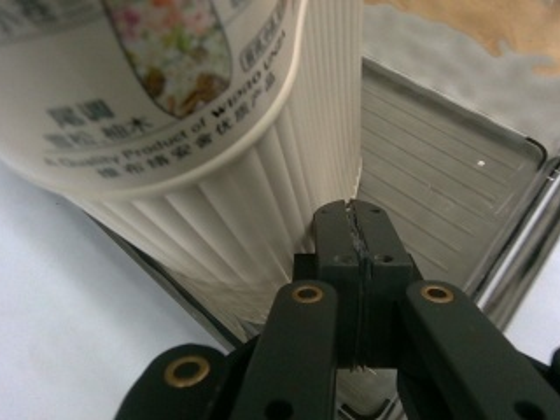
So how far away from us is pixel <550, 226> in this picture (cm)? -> I'd say 15.1 centimeters.
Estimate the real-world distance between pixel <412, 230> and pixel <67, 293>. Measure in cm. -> It comes to 15.7 centimeters.
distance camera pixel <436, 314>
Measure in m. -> Its depth is about 0.062 meters.
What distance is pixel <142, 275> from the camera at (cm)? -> 17.7 centimeters from the camera.
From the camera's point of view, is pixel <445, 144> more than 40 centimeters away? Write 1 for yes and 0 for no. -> 0
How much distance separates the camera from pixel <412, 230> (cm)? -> Around 16.4 centimeters.
